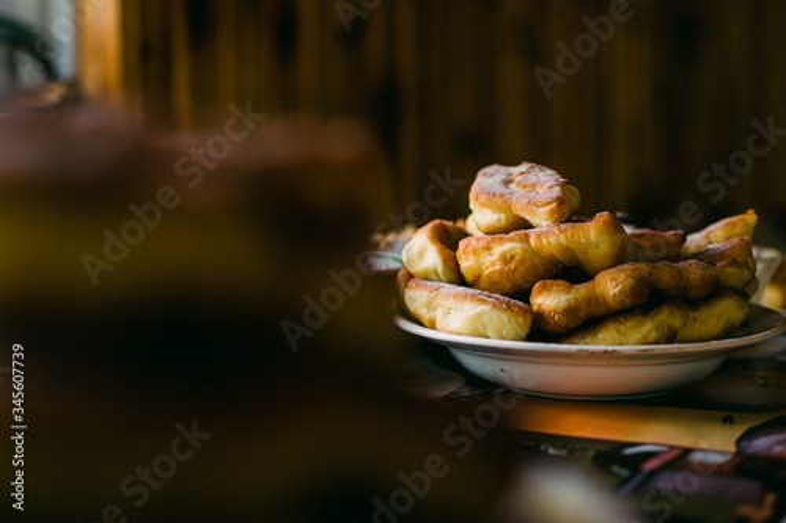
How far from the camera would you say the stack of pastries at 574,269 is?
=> That's 64.0 cm.
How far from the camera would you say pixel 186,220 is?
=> That's 54.1 cm.
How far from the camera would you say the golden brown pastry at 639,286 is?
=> That's 60.1 cm.
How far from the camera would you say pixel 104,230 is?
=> That's 51.6 cm.
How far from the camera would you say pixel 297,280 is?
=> That's 59.1 cm.
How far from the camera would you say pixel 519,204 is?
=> That's 65.1 cm.
